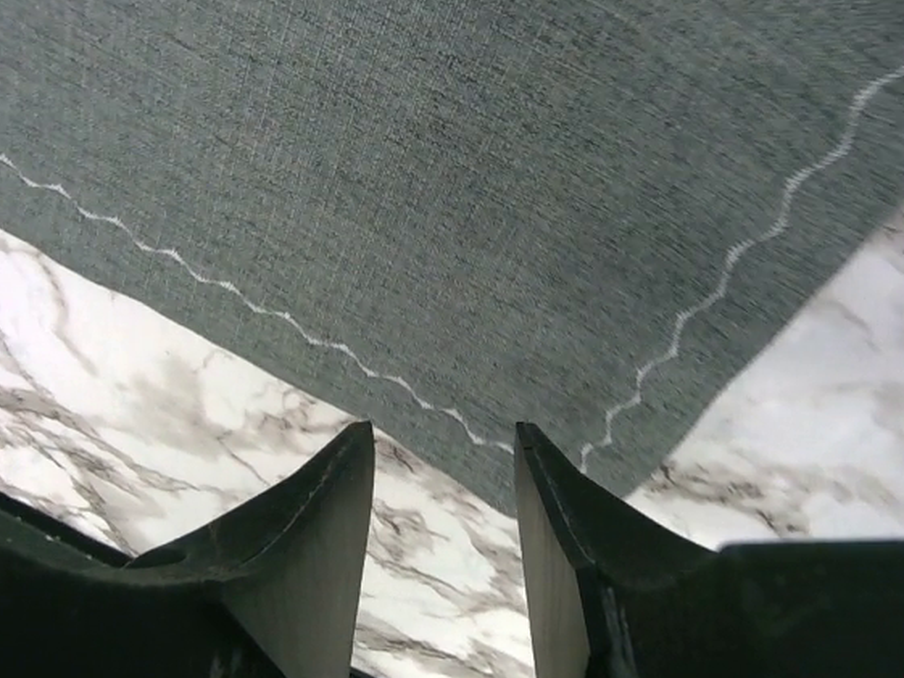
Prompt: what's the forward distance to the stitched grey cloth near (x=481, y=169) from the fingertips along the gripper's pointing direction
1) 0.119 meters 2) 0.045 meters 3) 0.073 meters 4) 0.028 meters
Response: 3)

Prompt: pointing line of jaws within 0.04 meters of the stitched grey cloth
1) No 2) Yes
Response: 2)

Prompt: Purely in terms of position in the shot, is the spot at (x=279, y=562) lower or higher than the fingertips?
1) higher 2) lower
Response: 2)

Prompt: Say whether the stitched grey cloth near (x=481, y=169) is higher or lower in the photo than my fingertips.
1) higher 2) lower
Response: 1)

